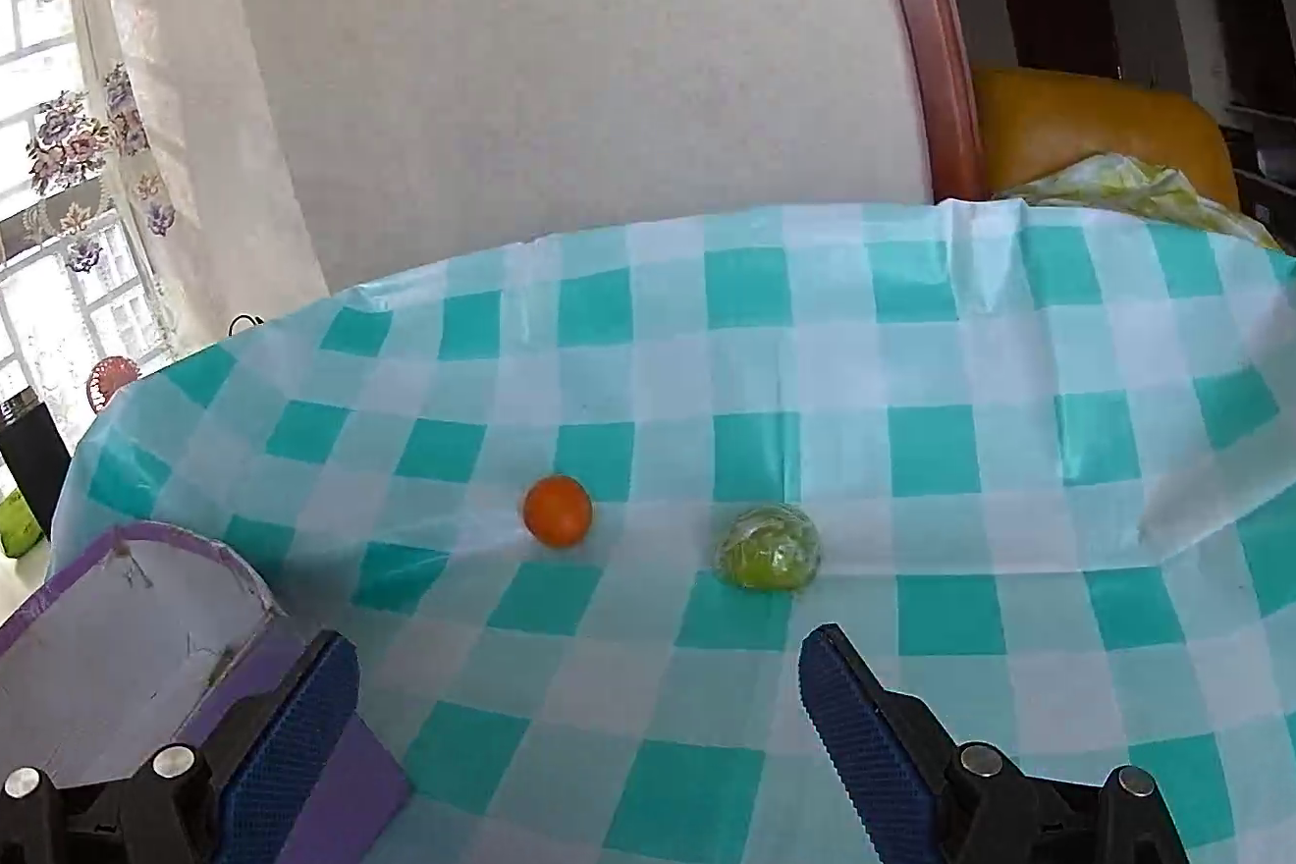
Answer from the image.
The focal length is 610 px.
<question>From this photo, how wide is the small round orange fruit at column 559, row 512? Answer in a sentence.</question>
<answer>The small round orange fruit at column 559, row 512 measures 1.7 in across.</answer>
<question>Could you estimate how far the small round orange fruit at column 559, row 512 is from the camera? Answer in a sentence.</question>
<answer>Relative to the camera, the small round orange fruit at column 559, row 512 sits at a depth of 14.6 in.</answer>
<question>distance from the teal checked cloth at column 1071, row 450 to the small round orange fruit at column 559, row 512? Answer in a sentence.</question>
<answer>The teal checked cloth at column 1071, row 450 and the small round orange fruit at column 559, row 512 sit about 12.8 in from each other.</answer>
